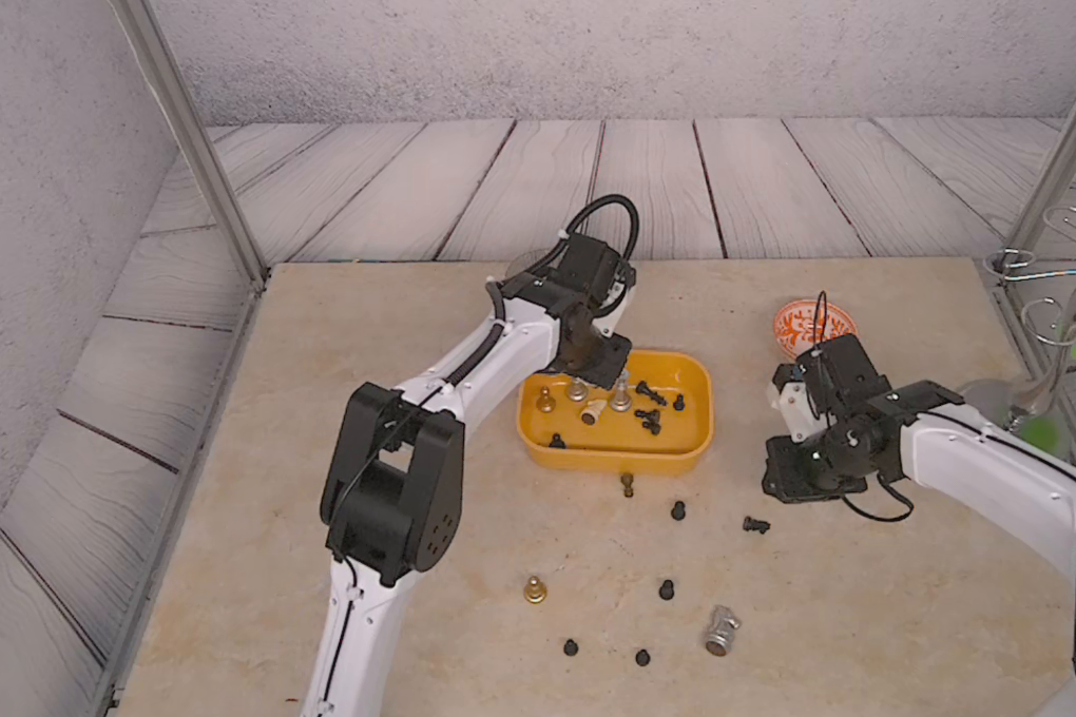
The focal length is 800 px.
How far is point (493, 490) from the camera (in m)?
0.99
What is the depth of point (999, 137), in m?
1.11
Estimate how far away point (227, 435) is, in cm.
106.2
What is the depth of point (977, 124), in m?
1.09
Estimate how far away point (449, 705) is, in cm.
83.7
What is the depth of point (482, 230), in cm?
122.0
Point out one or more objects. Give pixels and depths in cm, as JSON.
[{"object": "silver rook chess piece", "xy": [723, 624], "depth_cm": 86.9}]
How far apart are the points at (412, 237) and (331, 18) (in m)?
0.36
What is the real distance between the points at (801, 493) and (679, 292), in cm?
46.9
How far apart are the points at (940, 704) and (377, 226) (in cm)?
96.0
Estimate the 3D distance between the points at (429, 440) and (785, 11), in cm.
70.1
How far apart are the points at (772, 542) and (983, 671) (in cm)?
25.0
